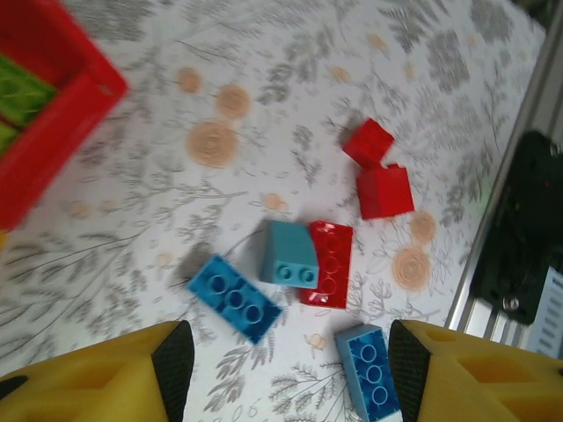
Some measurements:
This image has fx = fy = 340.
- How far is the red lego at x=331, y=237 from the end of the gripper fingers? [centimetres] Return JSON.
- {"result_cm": 17.6}
